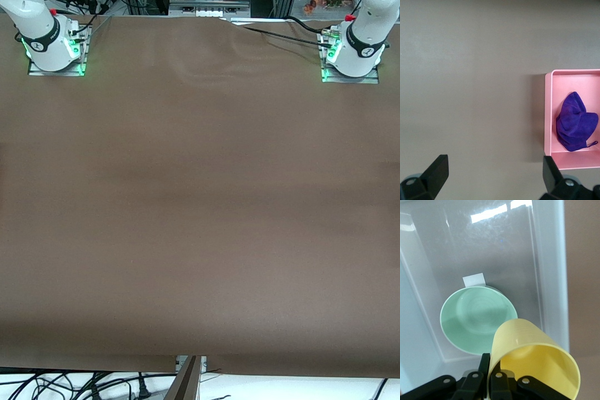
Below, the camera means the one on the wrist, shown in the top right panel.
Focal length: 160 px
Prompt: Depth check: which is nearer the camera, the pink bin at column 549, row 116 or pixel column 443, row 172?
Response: pixel column 443, row 172

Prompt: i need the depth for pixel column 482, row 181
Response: 25 inches

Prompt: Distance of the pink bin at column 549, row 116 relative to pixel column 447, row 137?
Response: 15 inches

